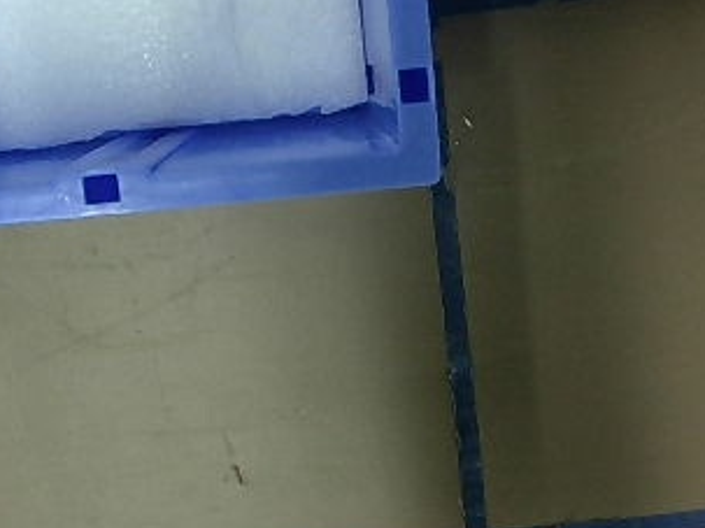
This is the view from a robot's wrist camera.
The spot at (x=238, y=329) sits 18.4 in from the camera.
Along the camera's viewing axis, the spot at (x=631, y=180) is 18.2 in out.
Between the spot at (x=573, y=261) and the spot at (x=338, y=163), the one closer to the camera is the spot at (x=338, y=163).
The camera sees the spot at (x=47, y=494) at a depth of 18.8 in.
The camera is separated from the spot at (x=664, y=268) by 18.6 in.
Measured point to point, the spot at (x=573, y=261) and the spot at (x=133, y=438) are 8.1 in apart.
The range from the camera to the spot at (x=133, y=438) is 18.7 in.
